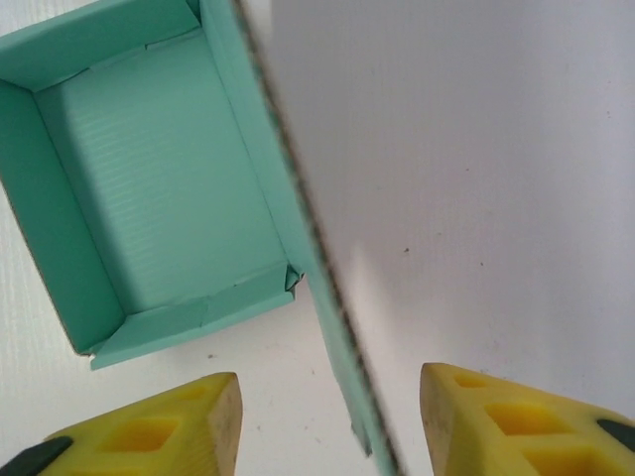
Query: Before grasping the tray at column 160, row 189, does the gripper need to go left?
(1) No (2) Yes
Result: (2)
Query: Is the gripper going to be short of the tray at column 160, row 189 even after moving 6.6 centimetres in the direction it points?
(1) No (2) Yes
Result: (2)
